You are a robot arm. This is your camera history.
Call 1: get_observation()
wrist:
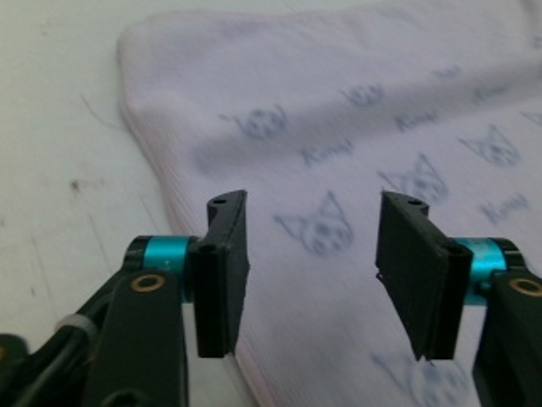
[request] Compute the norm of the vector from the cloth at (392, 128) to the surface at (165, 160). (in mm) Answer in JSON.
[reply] {"value_mm": 114}
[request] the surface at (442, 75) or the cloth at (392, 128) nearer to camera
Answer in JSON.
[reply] {"value": "cloth at (392, 128)"}
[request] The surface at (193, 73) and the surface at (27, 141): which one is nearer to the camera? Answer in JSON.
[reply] {"value": "surface at (27, 141)"}
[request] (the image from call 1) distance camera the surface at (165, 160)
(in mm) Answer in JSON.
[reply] {"value_mm": 159}
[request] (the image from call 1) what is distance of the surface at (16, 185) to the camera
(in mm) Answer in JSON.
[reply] {"value_mm": 143}
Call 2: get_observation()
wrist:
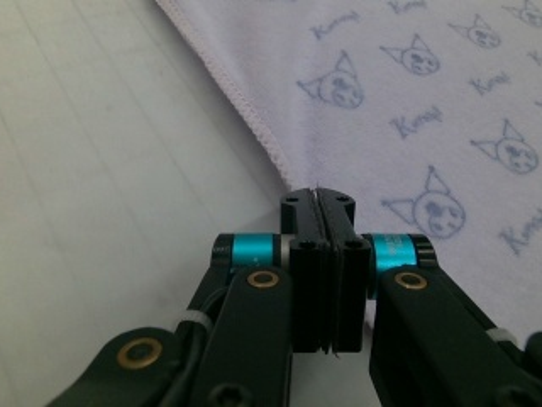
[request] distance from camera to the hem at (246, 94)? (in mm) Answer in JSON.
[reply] {"value_mm": 132}
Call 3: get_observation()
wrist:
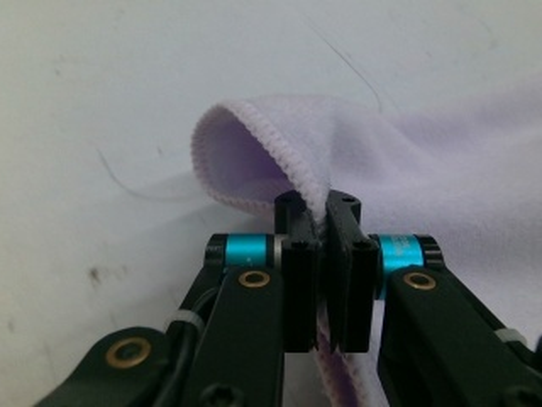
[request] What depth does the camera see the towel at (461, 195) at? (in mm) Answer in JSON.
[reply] {"value_mm": 160}
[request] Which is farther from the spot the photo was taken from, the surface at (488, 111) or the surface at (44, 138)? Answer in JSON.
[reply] {"value": "surface at (488, 111)"}
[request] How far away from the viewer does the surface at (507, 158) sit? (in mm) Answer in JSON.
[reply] {"value_mm": 182}
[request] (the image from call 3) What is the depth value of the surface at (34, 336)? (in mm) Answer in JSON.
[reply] {"value_mm": 114}
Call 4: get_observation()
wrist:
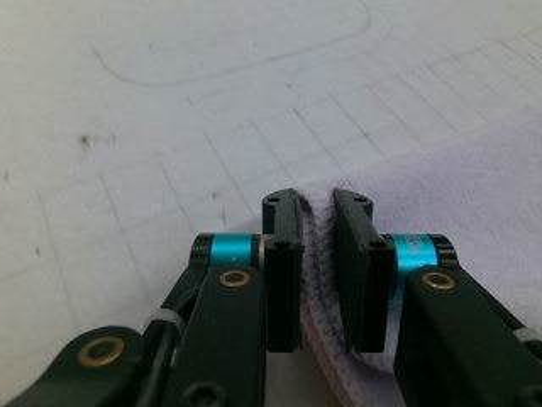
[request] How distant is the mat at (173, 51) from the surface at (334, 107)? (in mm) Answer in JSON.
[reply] {"value_mm": 77}
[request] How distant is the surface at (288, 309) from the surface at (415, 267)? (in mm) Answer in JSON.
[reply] {"value_mm": 29}
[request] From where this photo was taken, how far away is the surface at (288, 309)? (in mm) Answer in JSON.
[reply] {"value_mm": 77}
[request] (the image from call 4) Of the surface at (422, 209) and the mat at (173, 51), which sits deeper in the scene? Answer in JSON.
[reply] {"value": "mat at (173, 51)"}
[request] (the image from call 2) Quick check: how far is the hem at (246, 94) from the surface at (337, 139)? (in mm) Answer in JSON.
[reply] {"value_mm": 37}
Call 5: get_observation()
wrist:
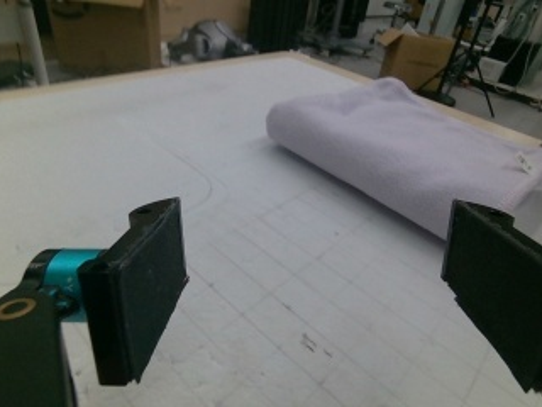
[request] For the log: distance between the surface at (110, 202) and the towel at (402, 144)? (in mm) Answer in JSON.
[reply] {"value_mm": 204}
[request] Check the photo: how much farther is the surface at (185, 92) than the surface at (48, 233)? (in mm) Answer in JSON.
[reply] {"value_mm": 196}
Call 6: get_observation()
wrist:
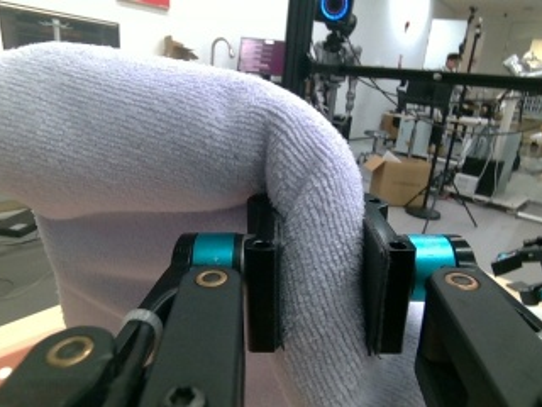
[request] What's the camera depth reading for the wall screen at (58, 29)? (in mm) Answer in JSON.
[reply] {"value_mm": 1504}
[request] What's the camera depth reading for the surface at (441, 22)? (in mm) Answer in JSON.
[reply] {"value_mm": 4471}
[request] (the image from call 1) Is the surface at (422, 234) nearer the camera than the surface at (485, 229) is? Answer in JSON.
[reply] {"value": true}
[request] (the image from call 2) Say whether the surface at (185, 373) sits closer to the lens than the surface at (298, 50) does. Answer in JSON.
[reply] {"value": true}
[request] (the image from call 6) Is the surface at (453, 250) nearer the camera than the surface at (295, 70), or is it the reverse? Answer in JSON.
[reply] {"value": "surface at (453, 250)"}
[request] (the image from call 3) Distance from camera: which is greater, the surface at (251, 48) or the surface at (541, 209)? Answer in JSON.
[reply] {"value": "surface at (251, 48)"}
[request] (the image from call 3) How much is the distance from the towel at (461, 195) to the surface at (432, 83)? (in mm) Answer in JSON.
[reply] {"value_mm": 91}
